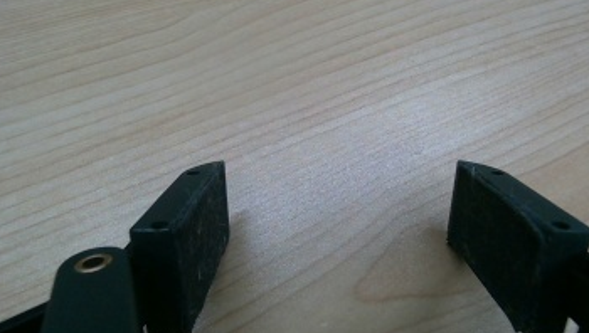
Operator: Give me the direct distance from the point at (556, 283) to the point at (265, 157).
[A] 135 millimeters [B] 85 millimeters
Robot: B
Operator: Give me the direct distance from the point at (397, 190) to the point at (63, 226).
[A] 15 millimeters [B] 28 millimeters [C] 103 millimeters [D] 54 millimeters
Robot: C
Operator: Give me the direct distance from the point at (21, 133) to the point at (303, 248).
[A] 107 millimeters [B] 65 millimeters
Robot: A
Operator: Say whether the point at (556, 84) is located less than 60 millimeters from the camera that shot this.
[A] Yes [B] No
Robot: B
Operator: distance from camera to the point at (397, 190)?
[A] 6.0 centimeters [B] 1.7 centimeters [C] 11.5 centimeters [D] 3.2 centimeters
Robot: C
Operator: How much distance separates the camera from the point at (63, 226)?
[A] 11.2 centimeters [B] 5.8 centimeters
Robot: A
